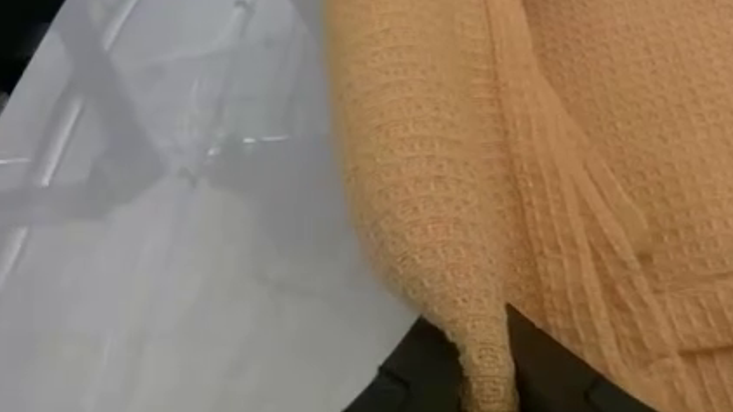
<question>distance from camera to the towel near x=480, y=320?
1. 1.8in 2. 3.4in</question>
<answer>2.</answer>
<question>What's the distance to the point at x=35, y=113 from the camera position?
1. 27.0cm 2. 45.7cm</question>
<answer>1.</answer>
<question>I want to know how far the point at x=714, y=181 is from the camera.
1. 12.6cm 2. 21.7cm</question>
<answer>1.</answer>
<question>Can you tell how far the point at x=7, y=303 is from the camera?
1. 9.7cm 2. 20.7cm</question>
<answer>2.</answer>
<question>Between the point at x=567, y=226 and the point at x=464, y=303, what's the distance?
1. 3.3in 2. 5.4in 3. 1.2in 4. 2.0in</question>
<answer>4.</answer>
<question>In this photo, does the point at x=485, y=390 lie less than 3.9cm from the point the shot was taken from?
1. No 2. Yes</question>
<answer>1.</answer>
